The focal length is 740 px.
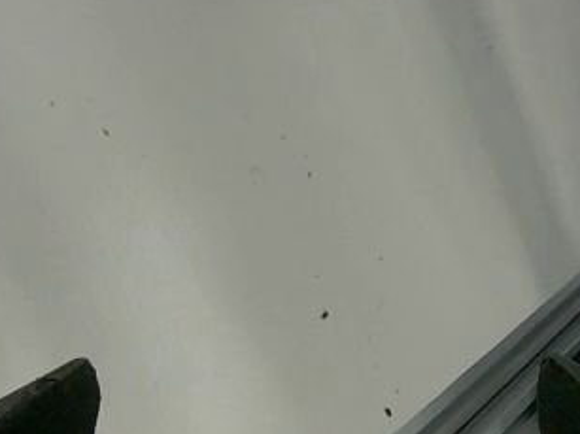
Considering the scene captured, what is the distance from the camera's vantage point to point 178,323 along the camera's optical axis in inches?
13.40

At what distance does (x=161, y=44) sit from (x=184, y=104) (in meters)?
0.031

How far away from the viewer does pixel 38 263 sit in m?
0.306

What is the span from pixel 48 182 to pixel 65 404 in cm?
20.1

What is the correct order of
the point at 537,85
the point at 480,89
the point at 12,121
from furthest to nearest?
the point at 537,85, the point at 480,89, the point at 12,121

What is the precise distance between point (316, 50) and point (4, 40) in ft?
0.608

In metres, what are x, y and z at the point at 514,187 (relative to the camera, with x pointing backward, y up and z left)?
(-0.551, 0.021, -0.168)

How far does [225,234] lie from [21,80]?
11.6 cm

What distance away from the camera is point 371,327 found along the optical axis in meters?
0.419

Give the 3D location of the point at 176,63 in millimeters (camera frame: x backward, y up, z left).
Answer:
(-377, 76, 56)

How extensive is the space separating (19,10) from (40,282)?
11.9cm

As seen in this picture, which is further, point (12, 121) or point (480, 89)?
point (480, 89)

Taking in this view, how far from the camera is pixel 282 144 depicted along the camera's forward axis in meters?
0.409

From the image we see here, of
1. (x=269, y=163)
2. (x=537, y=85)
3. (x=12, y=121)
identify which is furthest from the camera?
(x=537, y=85)

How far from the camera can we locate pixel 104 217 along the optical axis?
1.083 feet

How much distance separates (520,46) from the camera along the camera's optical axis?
0.606 m

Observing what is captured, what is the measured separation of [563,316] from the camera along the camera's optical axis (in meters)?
0.560

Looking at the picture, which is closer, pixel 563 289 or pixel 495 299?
pixel 495 299

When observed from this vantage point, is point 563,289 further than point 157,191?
Yes

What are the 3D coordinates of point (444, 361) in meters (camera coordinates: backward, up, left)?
(-0.454, -0.090, -0.097)

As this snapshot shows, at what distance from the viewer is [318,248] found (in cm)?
40.7

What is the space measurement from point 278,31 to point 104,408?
0.233m

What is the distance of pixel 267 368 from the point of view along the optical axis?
0.366m
